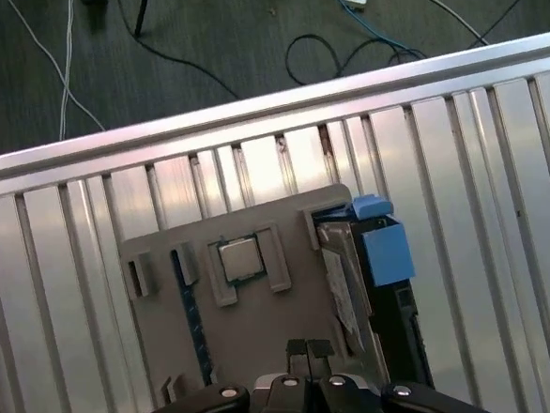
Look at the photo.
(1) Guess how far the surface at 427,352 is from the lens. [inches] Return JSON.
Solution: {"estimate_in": 12.9}
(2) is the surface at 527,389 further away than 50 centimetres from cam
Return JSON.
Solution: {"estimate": false}
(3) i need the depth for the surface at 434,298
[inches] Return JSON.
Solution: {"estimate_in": 13.0}
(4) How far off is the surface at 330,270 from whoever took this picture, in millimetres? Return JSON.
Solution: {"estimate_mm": 277}
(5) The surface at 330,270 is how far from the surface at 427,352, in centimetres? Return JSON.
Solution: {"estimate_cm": 13.7}
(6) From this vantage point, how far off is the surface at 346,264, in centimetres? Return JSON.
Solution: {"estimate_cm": 20.1}
